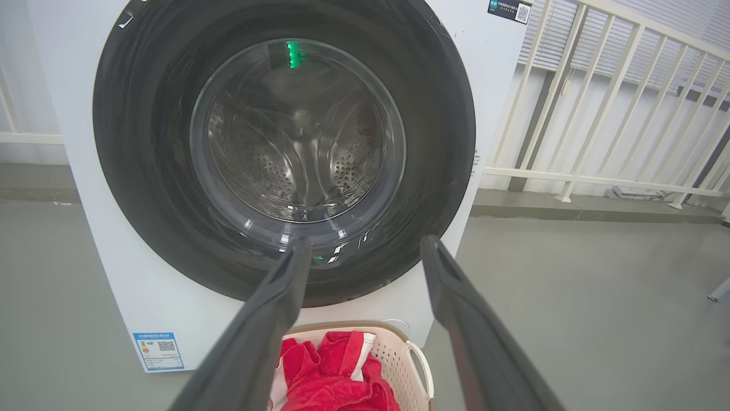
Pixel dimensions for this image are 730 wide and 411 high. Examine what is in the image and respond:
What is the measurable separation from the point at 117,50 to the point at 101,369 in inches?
25.05

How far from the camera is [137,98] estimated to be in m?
0.31

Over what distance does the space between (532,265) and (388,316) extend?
0.87 m

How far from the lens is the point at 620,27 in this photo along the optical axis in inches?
53.58

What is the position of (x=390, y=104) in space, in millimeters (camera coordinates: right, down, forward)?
(34, -166, 391)

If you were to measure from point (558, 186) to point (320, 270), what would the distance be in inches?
77.48

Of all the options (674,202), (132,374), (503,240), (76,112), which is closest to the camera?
(76,112)

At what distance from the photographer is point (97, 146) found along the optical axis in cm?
32.2

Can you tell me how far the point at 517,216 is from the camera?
1.62 meters

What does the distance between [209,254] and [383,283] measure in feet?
0.93

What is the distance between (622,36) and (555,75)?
40.7cm

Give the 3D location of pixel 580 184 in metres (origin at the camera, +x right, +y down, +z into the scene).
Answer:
(1.418, -0.252, 1.816)

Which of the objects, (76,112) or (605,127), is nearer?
(76,112)

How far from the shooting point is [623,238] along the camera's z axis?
5.054 feet

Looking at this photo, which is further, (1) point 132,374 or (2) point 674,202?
(2) point 674,202

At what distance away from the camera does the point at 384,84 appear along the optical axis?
0.37 m

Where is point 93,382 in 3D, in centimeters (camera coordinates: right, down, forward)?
(-55.3, 32.3, 52.9)

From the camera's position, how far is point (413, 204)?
44.5cm

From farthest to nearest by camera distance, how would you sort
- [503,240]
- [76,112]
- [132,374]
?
[503,240] → [132,374] → [76,112]

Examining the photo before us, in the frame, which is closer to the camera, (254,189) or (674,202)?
(254,189)

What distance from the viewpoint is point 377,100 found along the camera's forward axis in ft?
1.29

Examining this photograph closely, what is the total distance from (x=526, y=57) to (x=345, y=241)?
1458 mm

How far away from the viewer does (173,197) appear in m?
0.37
